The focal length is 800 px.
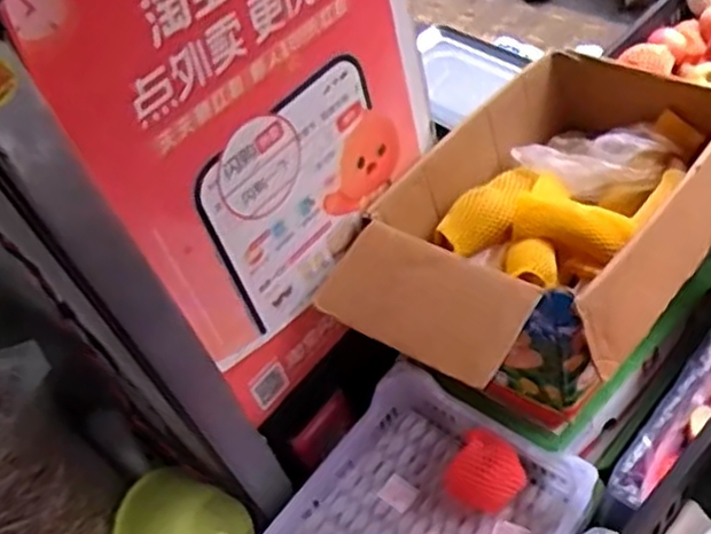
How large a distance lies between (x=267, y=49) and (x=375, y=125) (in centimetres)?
22.2

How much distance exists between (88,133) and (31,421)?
35.8cm

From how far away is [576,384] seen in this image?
0.993 metres

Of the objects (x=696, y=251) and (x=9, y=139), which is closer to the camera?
(x=9, y=139)

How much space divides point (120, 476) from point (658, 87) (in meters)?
0.915

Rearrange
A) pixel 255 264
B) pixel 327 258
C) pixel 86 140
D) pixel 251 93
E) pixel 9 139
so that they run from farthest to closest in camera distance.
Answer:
1. pixel 327 258
2. pixel 255 264
3. pixel 251 93
4. pixel 86 140
5. pixel 9 139

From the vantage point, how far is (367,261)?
98.0cm

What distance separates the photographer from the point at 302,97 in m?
0.890

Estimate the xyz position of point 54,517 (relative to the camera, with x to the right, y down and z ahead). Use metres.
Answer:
(-0.323, 0.276, 0.916)

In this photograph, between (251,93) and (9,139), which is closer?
(9,139)

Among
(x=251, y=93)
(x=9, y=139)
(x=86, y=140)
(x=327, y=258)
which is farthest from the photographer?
(x=327, y=258)

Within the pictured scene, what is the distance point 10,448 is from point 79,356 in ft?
0.685

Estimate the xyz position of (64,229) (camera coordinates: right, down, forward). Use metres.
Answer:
(-0.235, -0.028, 0.713)

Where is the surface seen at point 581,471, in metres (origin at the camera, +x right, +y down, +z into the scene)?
(0.278, 0.252, 0.934)

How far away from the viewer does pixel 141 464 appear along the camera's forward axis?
1.091 m

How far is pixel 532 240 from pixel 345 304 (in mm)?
275

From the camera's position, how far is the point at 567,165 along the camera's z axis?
1138 millimetres

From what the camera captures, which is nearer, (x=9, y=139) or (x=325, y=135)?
(x=9, y=139)

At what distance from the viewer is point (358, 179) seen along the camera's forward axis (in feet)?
3.340

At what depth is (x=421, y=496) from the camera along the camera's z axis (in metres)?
1.072

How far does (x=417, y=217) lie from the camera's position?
111.3cm

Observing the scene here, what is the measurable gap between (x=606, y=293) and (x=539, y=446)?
27.3 centimetres

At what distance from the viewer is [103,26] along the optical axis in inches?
26.64
